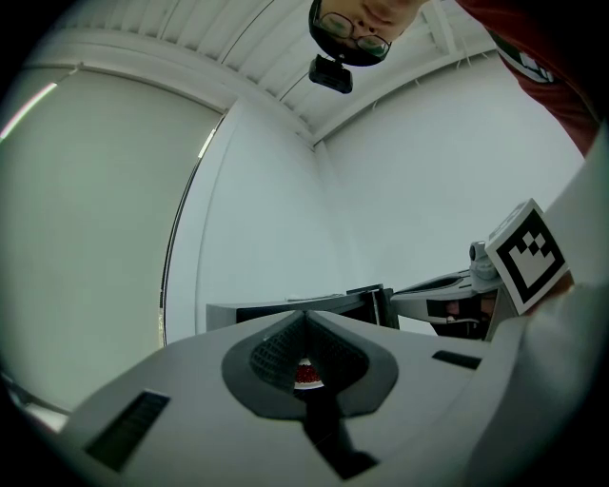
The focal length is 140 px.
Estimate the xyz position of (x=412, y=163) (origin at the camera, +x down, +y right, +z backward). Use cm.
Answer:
(-72.2, 96.0, -100.0)

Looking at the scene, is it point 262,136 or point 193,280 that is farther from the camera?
point 262,136

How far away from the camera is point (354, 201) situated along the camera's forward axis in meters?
1.289

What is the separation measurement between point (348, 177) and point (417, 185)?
674 millimetres

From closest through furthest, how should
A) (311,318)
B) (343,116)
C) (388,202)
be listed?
(311,318), (388,202), (343,116)

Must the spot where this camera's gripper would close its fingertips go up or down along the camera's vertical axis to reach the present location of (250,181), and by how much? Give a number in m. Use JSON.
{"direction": "up", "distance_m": 0.431}

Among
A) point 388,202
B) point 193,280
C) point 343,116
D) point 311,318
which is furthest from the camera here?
point 343,116

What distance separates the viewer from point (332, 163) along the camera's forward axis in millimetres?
1578

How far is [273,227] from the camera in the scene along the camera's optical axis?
2.673 feet

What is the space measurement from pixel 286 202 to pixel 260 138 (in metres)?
0.604

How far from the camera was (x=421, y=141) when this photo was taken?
3.141 ft

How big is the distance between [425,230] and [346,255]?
0.641m

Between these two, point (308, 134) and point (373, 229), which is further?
point (308, 134)

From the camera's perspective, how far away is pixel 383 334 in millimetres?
67

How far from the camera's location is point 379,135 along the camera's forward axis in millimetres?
1253

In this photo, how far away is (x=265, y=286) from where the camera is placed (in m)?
0.654

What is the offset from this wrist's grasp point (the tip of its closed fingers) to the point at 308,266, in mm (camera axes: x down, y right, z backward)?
(96, 20, -816)

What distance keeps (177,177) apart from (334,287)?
4.053 ft

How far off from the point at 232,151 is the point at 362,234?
1133mm

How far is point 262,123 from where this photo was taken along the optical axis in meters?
1.050

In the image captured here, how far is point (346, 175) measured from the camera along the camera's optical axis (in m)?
1.419

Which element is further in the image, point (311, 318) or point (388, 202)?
point (388, 202)

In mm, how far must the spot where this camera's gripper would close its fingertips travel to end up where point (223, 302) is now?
532

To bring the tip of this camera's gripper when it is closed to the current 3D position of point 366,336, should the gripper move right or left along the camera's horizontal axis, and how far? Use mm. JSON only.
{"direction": "right", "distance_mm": 26}

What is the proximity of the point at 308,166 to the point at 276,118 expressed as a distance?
68.7cm

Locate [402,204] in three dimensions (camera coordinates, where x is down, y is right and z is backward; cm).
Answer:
(-32.4, 79.5, -100.7)

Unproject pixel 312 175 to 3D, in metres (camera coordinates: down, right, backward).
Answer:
(-0.707, 0.083, -1.392)
